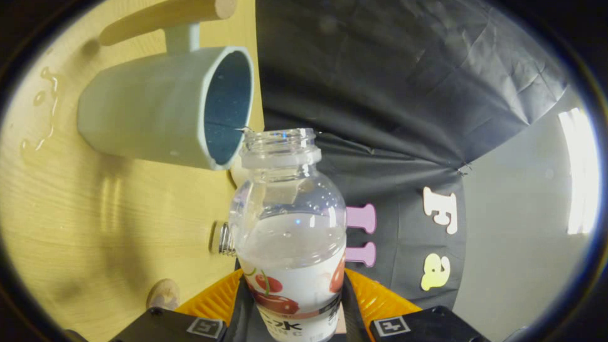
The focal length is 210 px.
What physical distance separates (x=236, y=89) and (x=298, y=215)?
0.131 metres

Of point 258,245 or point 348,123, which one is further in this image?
point 348,123

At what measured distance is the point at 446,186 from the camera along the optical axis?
114.7 cm

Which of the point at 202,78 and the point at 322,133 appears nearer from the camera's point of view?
the point at 202,78

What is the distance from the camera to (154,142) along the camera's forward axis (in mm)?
92

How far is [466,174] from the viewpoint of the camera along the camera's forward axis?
125.9 centimetres

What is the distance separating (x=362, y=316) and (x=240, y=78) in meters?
0.197

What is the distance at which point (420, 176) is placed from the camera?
44.52 inches

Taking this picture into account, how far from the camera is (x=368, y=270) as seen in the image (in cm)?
77.3

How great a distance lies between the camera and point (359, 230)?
878 millimetres

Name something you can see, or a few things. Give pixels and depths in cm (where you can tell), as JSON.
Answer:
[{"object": "open bottle", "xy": [290, 239], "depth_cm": 8.9}, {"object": "table", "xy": [101, 226]}, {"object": "cup", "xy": [164, 107], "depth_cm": 8.1}]

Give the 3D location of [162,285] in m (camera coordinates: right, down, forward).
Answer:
(-0.228, 0.201, 0.218)

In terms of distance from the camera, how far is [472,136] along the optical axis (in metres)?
0.919

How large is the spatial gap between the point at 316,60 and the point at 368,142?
1.992ft

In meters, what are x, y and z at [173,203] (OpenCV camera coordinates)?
(-0.219, 0.056, 0.292)

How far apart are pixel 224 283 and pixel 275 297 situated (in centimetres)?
3.7

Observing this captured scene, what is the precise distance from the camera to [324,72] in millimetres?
783

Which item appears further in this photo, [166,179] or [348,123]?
[348,123]
